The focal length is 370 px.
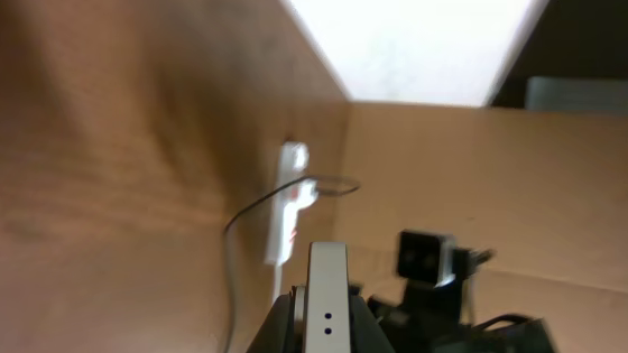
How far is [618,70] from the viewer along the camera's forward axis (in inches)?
33.54

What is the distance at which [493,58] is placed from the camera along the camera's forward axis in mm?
656

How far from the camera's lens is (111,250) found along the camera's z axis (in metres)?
0.316

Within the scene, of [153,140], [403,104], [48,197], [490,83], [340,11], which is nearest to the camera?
[48,197]

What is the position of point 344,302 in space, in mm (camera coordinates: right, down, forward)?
(7, 30, 86)

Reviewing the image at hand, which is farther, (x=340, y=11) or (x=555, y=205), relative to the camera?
(x=555, y=205)

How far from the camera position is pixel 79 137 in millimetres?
277

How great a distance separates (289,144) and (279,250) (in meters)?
0.182

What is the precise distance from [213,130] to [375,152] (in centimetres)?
63.4

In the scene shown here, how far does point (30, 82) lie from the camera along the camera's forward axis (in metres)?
0.242

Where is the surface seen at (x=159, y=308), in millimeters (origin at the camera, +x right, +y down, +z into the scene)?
(-161, 139, 383)

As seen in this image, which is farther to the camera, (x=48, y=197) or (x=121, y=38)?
(x=121, y=38)

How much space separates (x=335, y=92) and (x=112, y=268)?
687 millimetres

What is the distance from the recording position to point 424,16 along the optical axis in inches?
21.81

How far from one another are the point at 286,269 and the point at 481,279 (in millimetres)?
494

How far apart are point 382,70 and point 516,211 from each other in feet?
1.540

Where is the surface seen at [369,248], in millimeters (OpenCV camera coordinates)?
(151, 194, 976)

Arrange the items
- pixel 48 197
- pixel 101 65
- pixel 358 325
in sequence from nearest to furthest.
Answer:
pixel 358 325, pixel 48 197, pixel 101 65

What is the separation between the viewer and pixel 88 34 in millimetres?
274

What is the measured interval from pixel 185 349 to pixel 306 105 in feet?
1.532

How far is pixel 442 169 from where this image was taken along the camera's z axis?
3.056ft

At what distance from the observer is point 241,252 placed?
537 millimetres

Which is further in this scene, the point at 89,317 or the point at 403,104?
the point at 403,104
